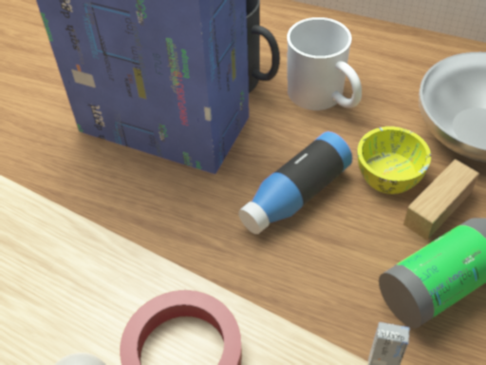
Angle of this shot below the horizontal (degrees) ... 51
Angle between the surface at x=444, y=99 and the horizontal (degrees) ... 30
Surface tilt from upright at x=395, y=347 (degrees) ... 0
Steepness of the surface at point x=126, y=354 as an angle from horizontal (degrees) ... 0
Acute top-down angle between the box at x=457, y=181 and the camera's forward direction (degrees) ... 46
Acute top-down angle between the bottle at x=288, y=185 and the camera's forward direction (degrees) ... 47
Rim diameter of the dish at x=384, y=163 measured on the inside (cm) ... 6.8
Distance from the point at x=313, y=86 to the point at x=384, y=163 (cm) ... 12.1
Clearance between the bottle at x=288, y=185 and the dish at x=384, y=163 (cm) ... 0.5
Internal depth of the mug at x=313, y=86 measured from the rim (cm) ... 8.0
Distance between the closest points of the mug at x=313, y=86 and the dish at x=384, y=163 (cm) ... 4.1
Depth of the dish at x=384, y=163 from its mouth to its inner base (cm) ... 3.0
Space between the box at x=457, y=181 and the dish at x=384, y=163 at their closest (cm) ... 1.3
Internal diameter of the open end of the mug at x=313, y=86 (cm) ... 6.8
